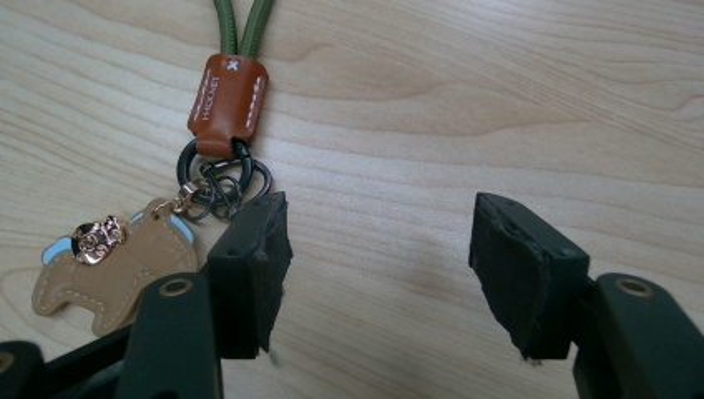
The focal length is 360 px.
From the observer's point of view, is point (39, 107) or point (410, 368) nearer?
point (410, 368)

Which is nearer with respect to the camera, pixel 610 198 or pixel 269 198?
pixel 269 198

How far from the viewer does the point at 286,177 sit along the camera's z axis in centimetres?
13.7

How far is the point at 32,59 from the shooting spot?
15.0 cm

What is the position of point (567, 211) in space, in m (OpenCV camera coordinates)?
(0.080, 0.005, 0.134)

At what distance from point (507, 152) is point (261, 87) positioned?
9.8 cm

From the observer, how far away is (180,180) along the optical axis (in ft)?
0.432

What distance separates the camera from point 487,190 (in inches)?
5.35

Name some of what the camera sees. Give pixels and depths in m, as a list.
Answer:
- brown keychain (156, 225): 0.128 m

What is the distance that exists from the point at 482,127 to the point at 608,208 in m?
0.055

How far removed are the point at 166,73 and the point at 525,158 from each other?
5.84 inches

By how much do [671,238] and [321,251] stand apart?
12.8 centimetres

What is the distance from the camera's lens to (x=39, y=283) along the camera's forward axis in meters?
0.124

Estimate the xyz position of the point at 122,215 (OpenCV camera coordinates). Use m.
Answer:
(-0.085, 0.006, 0.134)

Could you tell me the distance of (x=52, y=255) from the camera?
0.413 feet

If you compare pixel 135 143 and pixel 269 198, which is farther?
pixel 135 143

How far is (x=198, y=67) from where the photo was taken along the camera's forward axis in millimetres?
149

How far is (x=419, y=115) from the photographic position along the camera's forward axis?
0.143 meters
